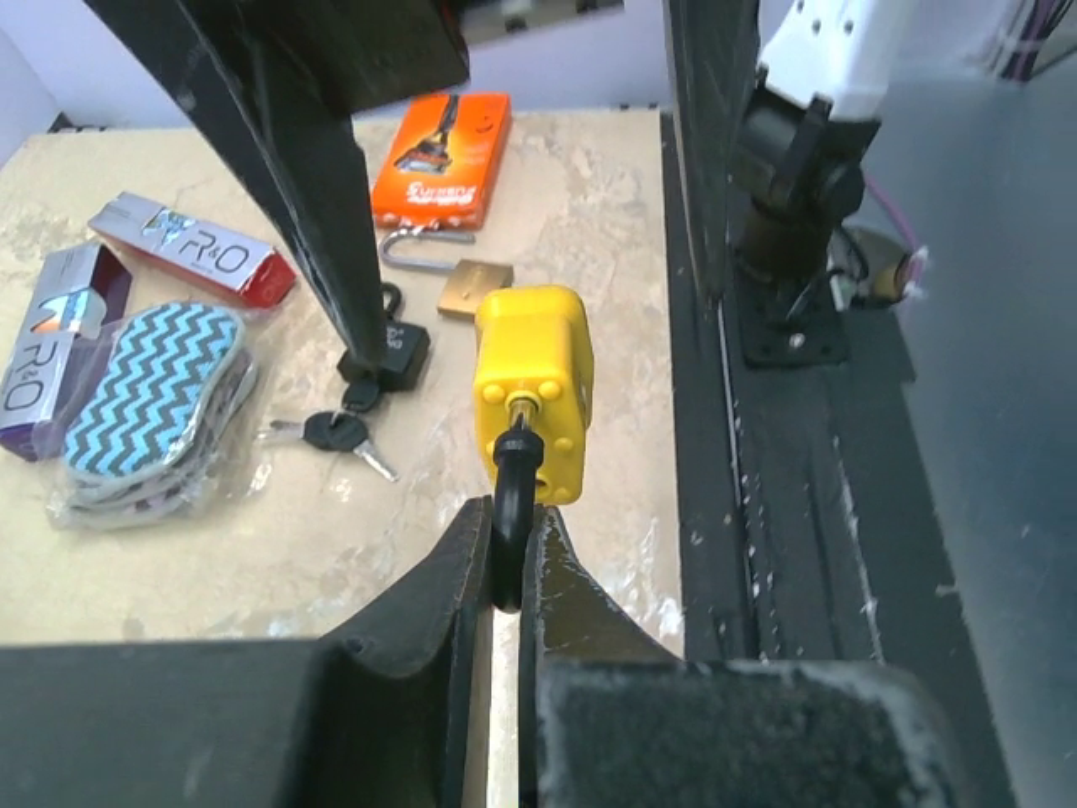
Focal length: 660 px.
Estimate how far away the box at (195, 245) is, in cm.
55.9
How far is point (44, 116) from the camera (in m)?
0.752
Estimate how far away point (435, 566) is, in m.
0.104
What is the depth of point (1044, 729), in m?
0.320
